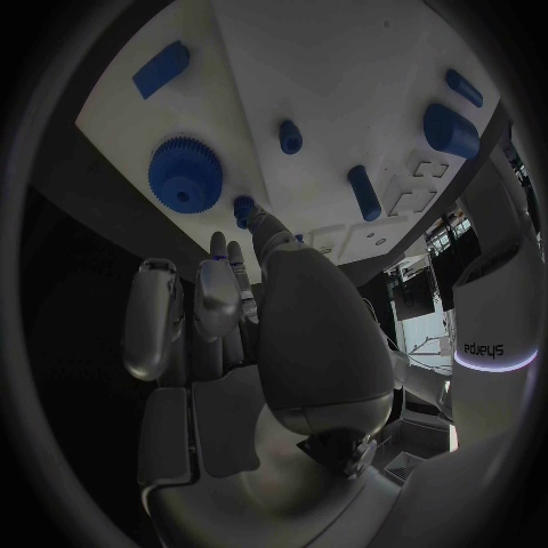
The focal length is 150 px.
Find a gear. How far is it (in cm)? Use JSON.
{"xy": [183, 171], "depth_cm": 8.8}
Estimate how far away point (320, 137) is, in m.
0.086
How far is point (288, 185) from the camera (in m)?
0.121
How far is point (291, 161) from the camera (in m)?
0.101
